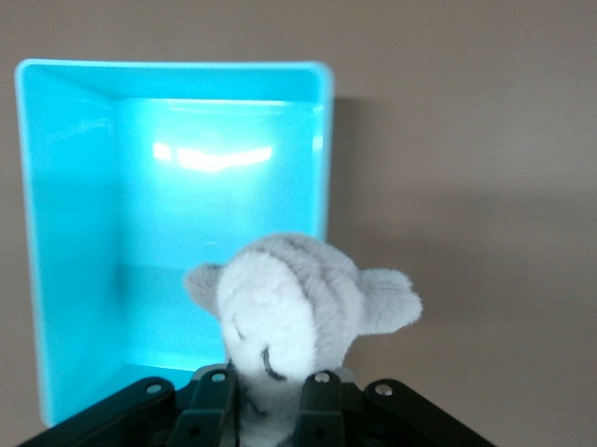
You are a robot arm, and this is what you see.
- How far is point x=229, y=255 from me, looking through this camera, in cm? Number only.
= 38.8
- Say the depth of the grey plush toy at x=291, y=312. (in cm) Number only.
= 11.5
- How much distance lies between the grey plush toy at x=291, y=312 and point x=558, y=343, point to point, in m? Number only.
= 0.380
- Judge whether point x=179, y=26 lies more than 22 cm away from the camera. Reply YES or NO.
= YES.
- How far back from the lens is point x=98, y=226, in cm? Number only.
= 37.3
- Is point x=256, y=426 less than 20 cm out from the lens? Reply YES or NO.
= YES.
